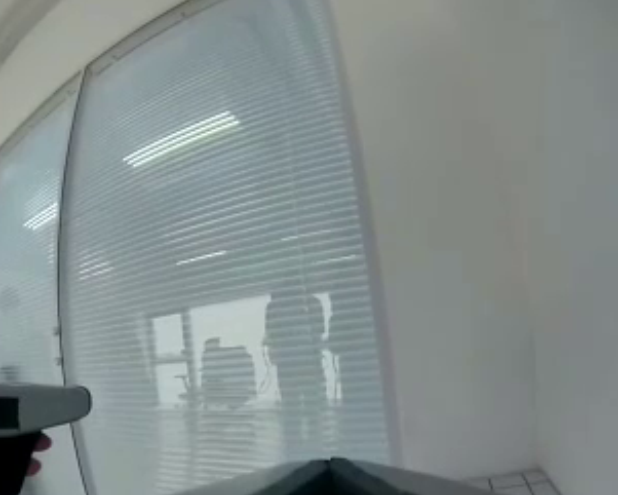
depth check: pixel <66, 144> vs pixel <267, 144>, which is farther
Pixel <66, 144>.

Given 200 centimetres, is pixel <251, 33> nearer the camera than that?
Yep.

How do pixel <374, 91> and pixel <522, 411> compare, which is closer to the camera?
Pixel <522, 411>.

